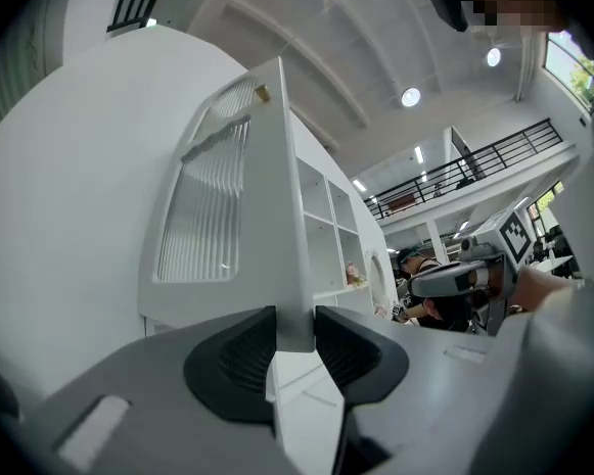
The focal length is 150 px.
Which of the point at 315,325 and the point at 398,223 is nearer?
the point at 315,325

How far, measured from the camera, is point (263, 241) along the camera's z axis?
11.9 centimetres

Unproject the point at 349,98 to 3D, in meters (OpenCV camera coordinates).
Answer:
(1.458, -3.827, 3.282)

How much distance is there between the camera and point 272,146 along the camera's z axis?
5.47 inches

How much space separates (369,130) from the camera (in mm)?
3960

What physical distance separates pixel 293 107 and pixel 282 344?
507.8 centimetres

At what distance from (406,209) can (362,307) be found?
378.4 cm

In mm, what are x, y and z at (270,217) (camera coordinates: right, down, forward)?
(-21, -16, 121)

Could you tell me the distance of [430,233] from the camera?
304.6cm

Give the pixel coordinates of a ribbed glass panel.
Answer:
[210, 212]

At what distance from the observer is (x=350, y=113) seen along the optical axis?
3.697 meters

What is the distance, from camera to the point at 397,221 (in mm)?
3620

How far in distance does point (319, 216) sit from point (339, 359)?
29.64 inches

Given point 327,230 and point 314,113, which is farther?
point 314,113

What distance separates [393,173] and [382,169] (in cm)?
50.1

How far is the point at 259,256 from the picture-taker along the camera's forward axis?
117 millimetres

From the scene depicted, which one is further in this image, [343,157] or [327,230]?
[343,157]

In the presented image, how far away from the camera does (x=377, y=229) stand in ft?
7.454
